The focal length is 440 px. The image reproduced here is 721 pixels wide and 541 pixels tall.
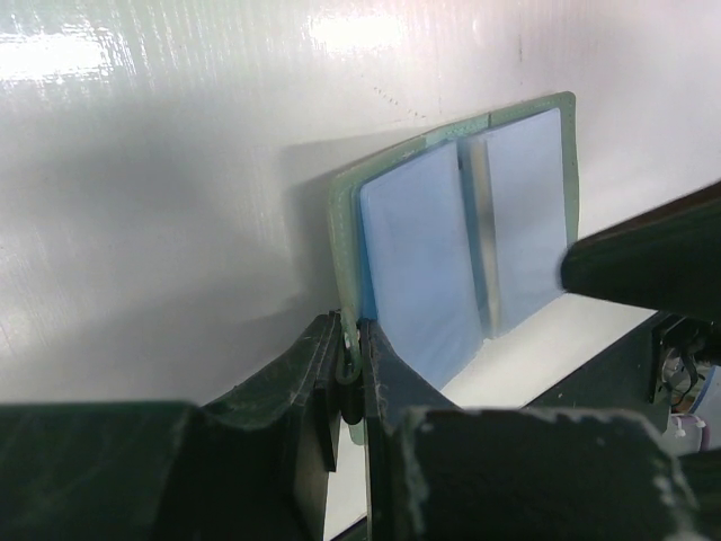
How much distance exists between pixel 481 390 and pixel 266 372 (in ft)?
0.546

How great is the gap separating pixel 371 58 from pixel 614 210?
7.42 inches

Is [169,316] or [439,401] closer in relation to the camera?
[439,401]

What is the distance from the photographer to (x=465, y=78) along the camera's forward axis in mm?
175

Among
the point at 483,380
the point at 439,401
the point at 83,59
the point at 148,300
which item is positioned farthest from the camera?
the point at 483,380

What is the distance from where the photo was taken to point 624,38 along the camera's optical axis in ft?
0.749

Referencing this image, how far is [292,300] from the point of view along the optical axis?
15.4cm

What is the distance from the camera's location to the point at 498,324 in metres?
0.204

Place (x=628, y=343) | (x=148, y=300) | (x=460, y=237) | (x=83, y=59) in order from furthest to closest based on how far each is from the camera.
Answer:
(x=628, y=343) > (x=460, y=237) > (x=148, y=300) > (x=83, y=59)

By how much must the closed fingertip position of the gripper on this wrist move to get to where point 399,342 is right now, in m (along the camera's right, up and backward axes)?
(0.017, -0.007, -0.006)

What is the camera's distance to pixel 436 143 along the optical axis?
0.544 feet

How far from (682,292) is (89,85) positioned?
0.535 feet

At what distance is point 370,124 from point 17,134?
0.331ft

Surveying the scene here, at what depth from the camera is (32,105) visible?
103 mm

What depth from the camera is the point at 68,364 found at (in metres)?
0.119

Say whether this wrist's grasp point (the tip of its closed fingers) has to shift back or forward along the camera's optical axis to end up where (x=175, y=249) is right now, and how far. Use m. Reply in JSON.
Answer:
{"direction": "back", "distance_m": 0.021}

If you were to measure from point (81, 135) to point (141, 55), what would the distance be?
0.026 meters

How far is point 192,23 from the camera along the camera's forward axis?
0.117 metres

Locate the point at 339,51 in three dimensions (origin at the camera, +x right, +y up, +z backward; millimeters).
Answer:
(-8, 73, -143)

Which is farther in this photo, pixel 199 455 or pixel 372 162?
pixel 372 162

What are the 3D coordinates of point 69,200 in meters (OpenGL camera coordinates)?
(-0.075, 0.019, -0.111)

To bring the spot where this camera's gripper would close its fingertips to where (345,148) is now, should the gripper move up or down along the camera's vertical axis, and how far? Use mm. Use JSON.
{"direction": "up", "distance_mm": 60}

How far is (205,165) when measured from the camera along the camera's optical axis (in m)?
0.128

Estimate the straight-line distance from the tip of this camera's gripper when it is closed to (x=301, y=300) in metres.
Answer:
0.021

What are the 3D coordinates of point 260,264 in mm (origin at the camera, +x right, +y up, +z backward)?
(-34, 3, -144)

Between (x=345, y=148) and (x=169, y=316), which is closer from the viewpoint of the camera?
(x=169, y=316)

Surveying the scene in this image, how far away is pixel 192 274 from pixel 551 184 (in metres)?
0.165
